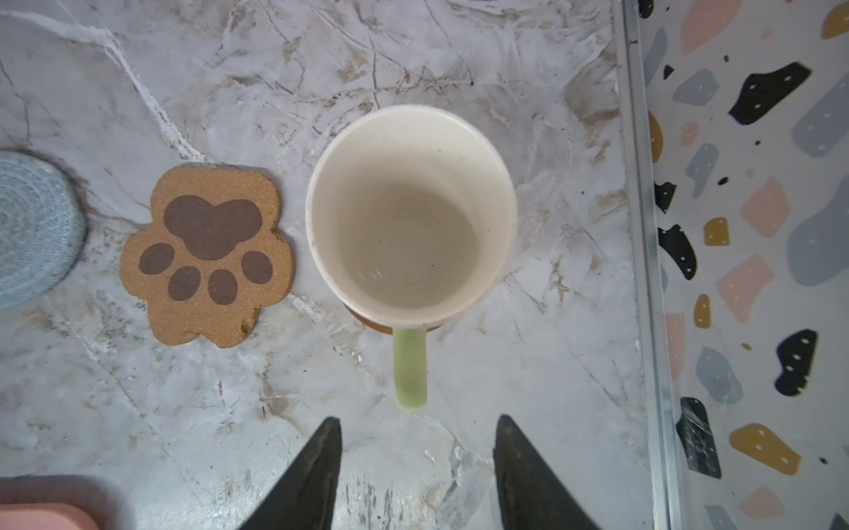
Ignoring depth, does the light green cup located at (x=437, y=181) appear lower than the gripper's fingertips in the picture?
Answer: No
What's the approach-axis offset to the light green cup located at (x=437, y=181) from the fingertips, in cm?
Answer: ~10.0 cm
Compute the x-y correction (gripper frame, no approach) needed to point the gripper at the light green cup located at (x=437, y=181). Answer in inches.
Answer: Right: 0.5 in; up: 2.0 in
